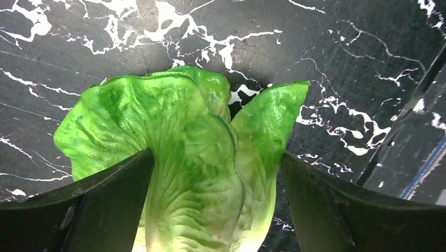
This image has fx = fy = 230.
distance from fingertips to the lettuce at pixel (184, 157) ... 2.7cm
